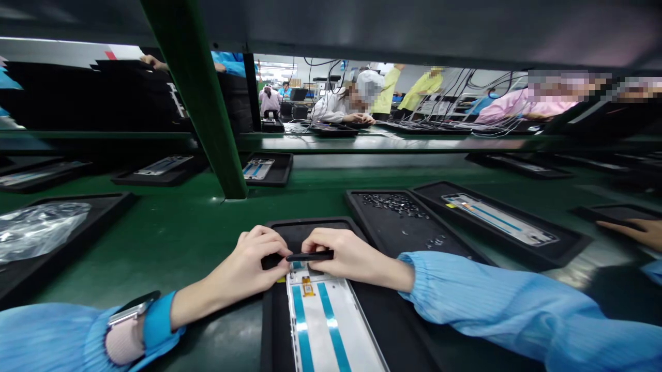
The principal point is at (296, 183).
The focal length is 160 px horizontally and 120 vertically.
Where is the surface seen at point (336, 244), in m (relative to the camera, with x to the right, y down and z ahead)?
(0.047, 0.094, 0.188)

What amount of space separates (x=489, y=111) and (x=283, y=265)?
98.86 inches

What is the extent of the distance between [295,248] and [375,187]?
28.4 cm

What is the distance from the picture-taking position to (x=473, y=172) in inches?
21.50

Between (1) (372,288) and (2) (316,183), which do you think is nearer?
(1) (372,288)

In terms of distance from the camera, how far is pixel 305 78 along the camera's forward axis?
498.9 centimetres

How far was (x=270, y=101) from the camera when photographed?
3479mm

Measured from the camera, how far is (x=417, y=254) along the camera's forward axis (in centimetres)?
19.5

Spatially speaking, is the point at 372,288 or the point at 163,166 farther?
the point at 163,166

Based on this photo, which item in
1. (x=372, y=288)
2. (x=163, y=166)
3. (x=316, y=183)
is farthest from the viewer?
(x=163, y=166)

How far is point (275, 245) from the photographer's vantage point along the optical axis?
0.20m

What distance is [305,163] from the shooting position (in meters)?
0.61

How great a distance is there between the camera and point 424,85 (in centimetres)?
330.8

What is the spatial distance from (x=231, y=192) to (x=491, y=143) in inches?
71.99

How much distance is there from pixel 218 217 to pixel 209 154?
15.9cm

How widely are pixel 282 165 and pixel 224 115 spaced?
0.29 metres

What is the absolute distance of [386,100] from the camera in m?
2.92

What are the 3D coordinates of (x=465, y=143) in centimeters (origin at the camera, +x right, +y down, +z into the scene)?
(118.8, -37.8, 113.2)

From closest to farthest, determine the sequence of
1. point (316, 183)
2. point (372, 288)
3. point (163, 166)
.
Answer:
point (372, 288), point (316, 183), point (163, 166)

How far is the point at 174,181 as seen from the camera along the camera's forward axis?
1.406 ft

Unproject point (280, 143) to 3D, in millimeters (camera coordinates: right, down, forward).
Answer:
(-95, -320, 970)

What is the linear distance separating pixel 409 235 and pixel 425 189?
217 mm
